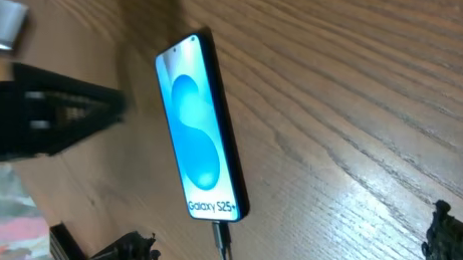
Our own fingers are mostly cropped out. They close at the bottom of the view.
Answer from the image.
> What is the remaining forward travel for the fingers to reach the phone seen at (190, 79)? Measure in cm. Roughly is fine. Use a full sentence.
To be level with the phone seen at (190, 79), the gripper must still advance 19 centimetres.
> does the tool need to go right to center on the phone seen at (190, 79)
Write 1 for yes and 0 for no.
0
